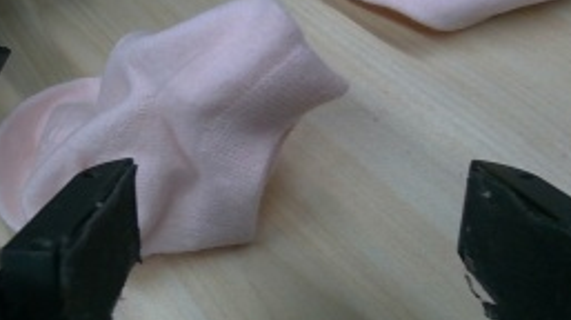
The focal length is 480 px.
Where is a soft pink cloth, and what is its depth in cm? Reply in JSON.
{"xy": [214, 83], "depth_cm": 11.6}
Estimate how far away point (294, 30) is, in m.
0.115
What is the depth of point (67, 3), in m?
0.213
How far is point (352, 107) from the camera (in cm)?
15.9
